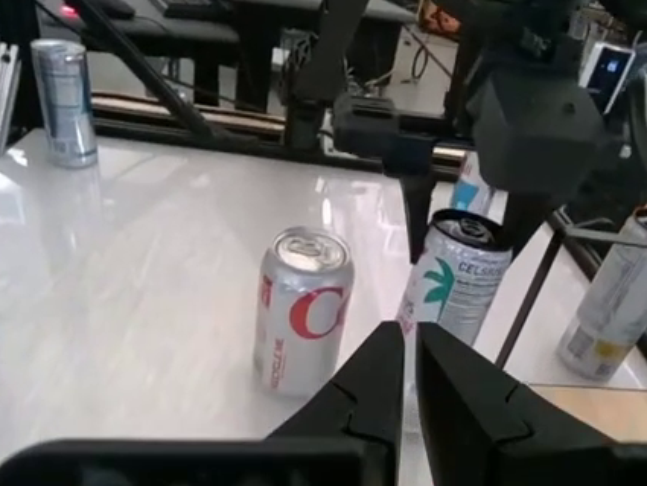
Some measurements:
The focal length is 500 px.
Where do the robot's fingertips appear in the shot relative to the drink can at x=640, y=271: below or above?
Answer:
below
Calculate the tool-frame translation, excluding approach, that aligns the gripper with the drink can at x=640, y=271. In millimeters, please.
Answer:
right by 211 mm, then down by 93 mm
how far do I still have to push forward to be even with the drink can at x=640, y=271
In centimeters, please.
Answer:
27.2 cm
